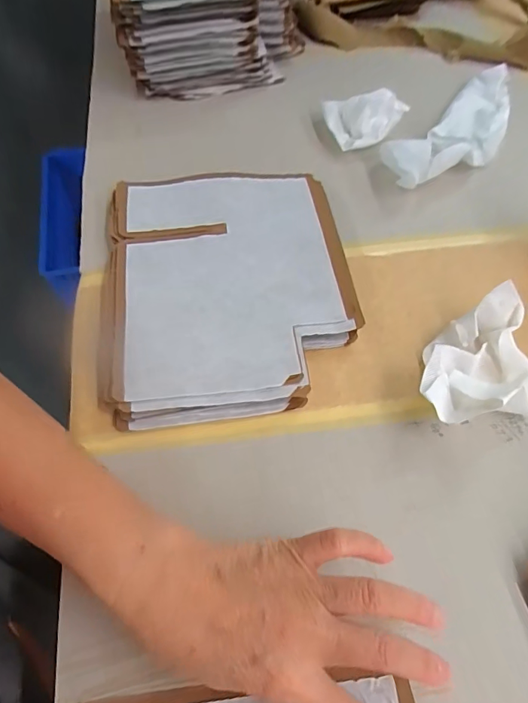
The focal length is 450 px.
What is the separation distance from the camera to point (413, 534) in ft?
0.974

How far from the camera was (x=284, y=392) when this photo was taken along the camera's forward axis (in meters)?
0.336

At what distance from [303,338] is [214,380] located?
0.269ft

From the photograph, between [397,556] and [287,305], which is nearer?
[397,556]

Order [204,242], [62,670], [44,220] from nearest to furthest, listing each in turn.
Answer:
[62,670], [204,242], [44,220]

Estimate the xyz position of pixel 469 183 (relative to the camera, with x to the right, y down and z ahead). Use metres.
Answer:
(0.213, -0.170, 0.495)

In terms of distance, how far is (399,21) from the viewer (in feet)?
2.135

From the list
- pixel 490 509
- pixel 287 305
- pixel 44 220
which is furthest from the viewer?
pixel 44 220

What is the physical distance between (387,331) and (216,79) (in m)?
0.389

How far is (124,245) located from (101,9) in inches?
19.43

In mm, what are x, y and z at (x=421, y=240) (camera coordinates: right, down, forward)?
(149, -102, 446)

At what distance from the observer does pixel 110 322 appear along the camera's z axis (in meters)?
0.382

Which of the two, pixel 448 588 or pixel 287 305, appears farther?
pixel 287 305

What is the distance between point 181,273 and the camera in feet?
1.319

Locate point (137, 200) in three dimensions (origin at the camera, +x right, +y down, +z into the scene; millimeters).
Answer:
(-121, -141, 452)

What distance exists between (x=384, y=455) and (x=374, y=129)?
364 mm

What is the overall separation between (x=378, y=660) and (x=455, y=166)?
18.60 inches

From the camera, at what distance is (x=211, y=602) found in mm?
213

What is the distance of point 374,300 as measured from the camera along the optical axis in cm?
40.6

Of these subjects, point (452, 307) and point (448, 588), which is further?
point (452, 307)

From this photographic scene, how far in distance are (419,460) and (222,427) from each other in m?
0.147

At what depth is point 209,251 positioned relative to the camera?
16.39 inches

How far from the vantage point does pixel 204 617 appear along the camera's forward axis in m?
0.209
